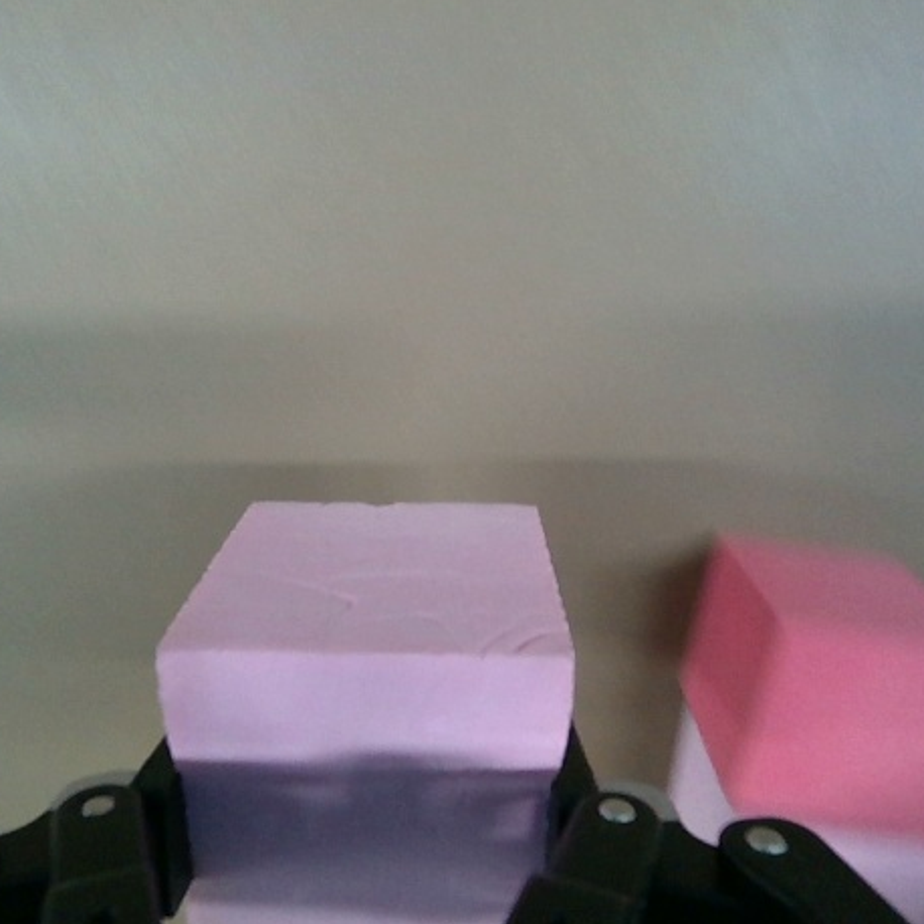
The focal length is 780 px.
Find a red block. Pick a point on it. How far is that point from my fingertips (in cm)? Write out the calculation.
Where the fingertips would meet: pixel (378, 756), depth ≈ 16.4 cm
Red block: pixel (836, 693), depth ≈ 20.4 cm
Ahead = object depth − fingertip depth = 20.4 − 16.4 = 4.0 cm
Right of the fingertips ≈ 11.8 cm
Down from the fingertips ≈ -0.1 cm
Total distance = √(ahead² + right² + down²) = √(4.0² + 11.8² + (-0.1)²) = 12.5 cm
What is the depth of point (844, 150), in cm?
22.4
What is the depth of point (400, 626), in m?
0.121
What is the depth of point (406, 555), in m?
0.143
